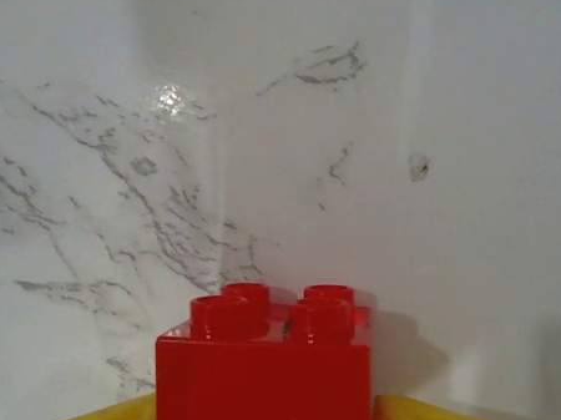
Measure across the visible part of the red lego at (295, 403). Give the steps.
Actual size ~ 3.1 cm
Opposite edges: (157, 403), (370, 403)
Size in the image = 370 - 157 = 213 px
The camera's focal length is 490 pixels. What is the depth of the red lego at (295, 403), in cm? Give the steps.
Distance from the camera = focal length * actual size / size in the image = 490 * 3.1 / 213 = 7.1 cm
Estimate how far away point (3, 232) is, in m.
0.114
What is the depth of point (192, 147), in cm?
10.4
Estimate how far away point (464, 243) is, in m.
0.093
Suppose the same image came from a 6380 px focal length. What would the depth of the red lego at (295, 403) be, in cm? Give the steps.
Distance from the camera = focal length * actual size / size in the image = 6380 * 3.1 / 213 = 92.9 cm
